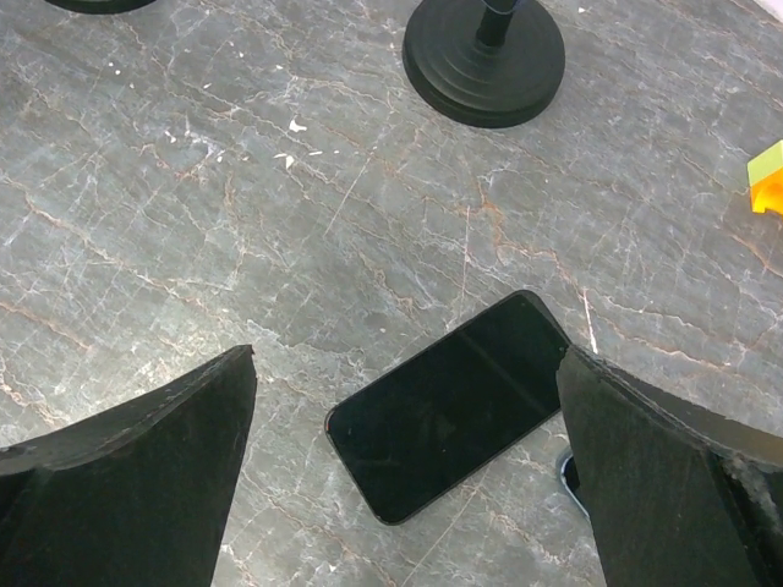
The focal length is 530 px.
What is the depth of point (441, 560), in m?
0.280
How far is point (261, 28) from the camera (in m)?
0.355
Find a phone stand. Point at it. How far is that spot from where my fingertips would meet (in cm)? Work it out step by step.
Where the fingertips would meet: at (406, 354), depth ≈ 15.0 cm
Phone stand: at (485, 49), depth ≈ 35.2 cm
Ahead = object depth - fingertip depth = 35.2 - 15.0 = 20.2 cm
Right of the fingertips ≈ 5.0 cm
Down from the fingertips ≈ -18.1 cm
Straight-line distance = sqrt(ahead^2 + right^2 + down^2) = sqrt(20.2^2 + 5.0^2 + (-18.1)^2) = 27.6 cm
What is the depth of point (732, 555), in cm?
6.9
